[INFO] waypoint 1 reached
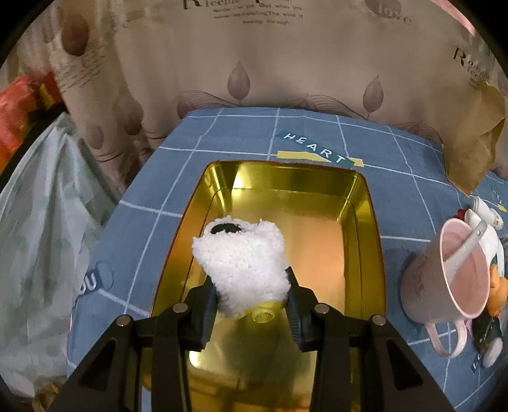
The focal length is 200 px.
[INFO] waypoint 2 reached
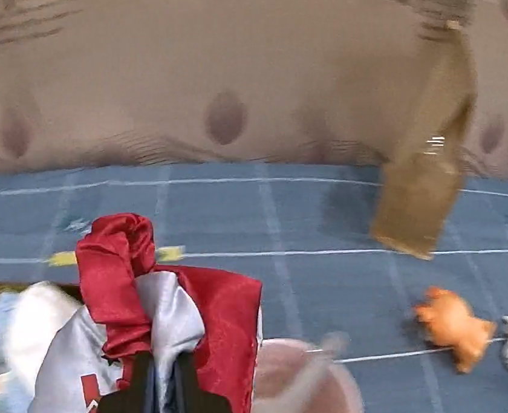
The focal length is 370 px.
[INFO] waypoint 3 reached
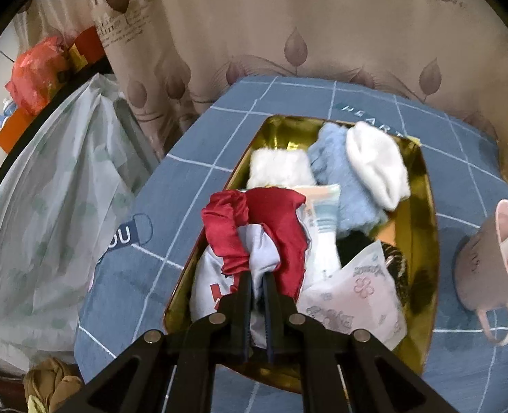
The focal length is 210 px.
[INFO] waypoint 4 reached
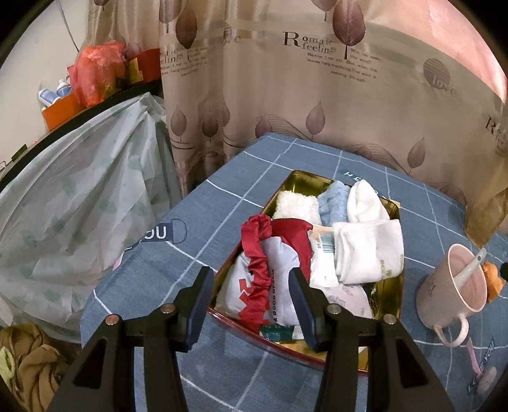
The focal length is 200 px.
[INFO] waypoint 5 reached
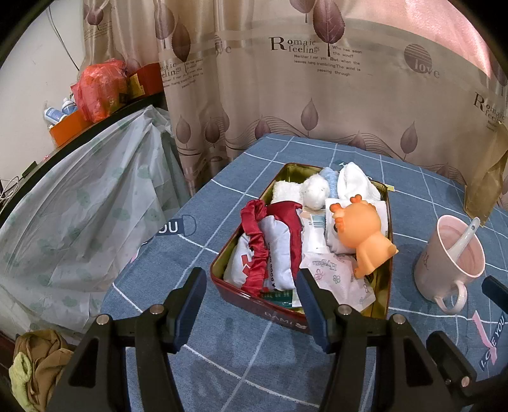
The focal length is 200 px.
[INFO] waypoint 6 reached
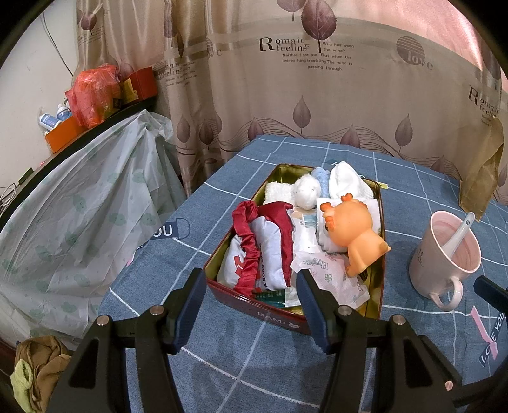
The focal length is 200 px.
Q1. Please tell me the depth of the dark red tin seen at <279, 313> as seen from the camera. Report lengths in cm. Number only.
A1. 14.9

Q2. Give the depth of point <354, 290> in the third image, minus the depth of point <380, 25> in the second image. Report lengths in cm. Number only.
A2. -29.4

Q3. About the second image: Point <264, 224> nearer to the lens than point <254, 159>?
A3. Yes.

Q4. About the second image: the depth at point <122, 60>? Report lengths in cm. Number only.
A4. 38.8

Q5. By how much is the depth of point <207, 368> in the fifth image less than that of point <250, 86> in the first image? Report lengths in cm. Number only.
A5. 18.8

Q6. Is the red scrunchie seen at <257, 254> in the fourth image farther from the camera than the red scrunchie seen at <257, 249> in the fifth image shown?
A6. No.

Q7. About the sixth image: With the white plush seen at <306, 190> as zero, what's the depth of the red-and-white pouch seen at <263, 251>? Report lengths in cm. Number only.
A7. -5.0

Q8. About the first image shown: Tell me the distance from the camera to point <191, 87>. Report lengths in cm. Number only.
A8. 35.6

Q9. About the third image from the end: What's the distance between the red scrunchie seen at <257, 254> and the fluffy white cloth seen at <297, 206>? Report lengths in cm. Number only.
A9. 9.4

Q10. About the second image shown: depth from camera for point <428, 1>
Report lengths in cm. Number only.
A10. 38.1

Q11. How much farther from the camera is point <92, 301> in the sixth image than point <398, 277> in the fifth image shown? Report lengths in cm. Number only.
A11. 29.7

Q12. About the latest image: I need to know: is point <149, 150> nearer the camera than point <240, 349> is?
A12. No.

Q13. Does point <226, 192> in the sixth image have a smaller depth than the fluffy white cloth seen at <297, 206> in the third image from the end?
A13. No.

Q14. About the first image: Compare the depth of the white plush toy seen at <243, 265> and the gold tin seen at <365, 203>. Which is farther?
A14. gold tin

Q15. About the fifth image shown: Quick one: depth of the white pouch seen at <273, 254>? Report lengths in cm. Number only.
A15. 18.1

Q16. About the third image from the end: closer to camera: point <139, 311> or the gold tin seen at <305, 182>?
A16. point <139, 311>

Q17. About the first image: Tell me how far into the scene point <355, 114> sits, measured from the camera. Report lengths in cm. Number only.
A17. 33.6

